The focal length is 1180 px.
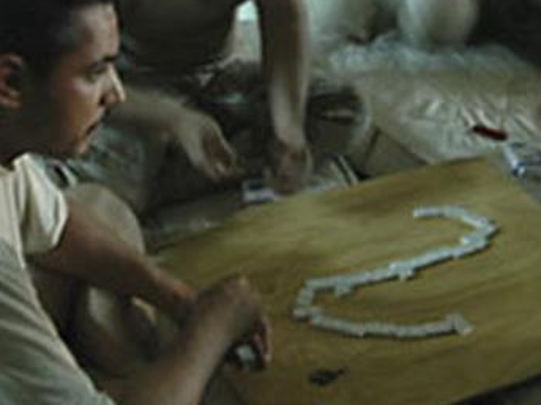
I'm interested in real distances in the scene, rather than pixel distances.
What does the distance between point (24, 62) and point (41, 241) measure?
0.41m

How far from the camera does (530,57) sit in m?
3.11

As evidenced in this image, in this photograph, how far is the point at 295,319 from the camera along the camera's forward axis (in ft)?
6.46

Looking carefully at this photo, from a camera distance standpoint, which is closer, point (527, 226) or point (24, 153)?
point (24, 153)

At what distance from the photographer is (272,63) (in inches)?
103

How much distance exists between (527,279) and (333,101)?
2.65 ft

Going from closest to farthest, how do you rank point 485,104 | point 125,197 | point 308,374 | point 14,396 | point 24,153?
point 14,396 < point 24,153 < point 308,374 < point 125,197 < point 485,104

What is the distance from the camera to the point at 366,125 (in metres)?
2.70

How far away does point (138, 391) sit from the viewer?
1.56 m

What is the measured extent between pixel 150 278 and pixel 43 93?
50 cm

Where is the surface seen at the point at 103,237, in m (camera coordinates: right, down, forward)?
(-0.26, 0.05, 1.87)

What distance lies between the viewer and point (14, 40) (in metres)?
1.42

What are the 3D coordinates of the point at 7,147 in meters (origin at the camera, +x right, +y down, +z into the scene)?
(-0.33, -0.07, 1.51)

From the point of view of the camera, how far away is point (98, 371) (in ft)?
6.42

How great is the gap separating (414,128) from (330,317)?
90 centimetres

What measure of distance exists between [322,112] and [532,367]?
1002 mm

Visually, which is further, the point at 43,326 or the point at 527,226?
the point at 527,226

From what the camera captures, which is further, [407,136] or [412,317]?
[407,136]

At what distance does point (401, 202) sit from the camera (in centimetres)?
228

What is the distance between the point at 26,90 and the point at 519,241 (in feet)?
3.39

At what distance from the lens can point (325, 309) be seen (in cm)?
199

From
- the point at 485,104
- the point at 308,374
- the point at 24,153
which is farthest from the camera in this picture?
the point at 485,104

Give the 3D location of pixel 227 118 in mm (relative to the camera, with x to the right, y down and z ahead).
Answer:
(-94, -186, 2641)
